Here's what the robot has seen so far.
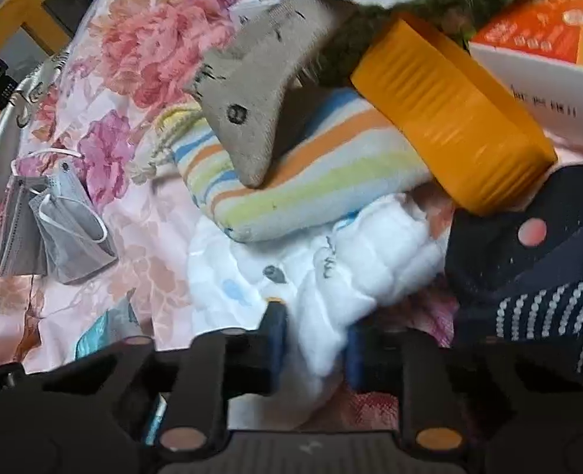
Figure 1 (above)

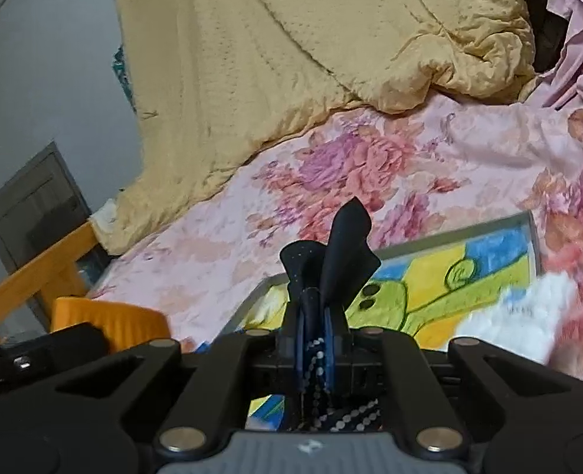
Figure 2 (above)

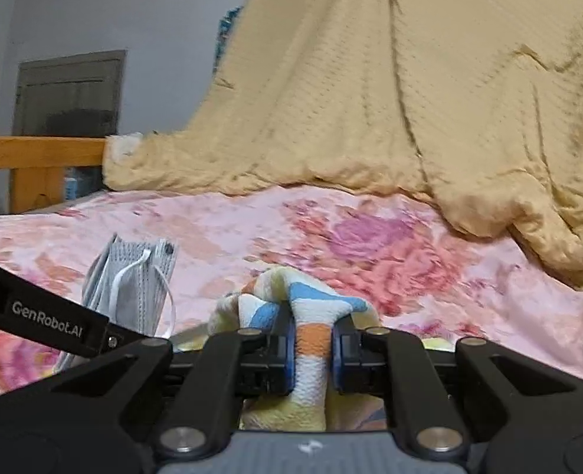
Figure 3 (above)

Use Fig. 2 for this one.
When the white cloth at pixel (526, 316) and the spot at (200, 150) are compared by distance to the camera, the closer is the white cloth at pixel (526, 316).
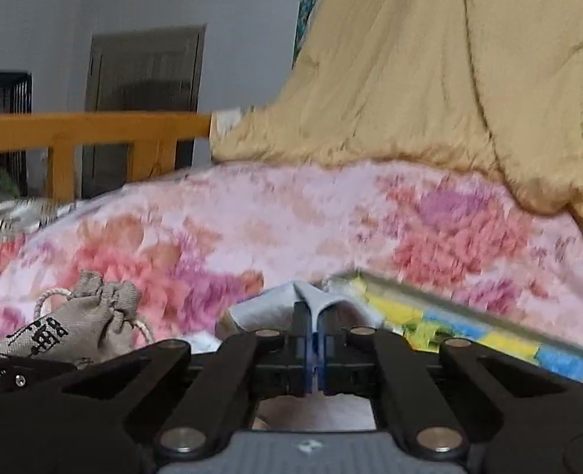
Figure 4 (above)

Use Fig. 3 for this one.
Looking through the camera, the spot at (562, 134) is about 0.73 meters away.
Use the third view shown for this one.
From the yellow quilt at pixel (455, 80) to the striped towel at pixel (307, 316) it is 0.94 meters.
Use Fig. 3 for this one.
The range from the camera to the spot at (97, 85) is 1.71 meters.
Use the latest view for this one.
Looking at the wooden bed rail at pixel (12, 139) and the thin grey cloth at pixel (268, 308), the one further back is the wooden bed rail.
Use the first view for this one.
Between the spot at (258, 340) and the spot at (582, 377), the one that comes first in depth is the spot at (582, 377).
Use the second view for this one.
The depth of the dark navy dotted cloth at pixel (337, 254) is 0.14 meters.
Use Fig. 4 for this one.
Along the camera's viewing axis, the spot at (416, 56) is 1.03 meters out.
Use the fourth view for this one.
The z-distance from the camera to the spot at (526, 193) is 0.74 meters.
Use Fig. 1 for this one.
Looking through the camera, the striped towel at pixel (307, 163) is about 0.18 meters away.
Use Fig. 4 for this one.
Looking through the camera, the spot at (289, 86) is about 1.32 meters away.
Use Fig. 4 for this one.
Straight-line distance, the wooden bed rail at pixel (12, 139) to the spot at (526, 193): 0.90 meters.
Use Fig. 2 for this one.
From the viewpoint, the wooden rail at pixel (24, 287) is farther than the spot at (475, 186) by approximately 0.20 meters.
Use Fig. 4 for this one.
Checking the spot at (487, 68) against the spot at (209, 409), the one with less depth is the spot at (209, 409).
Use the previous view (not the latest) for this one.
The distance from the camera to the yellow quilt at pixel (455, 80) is 0.90 meters.
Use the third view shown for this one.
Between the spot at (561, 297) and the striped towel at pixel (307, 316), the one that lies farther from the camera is the spot at (561, 297).
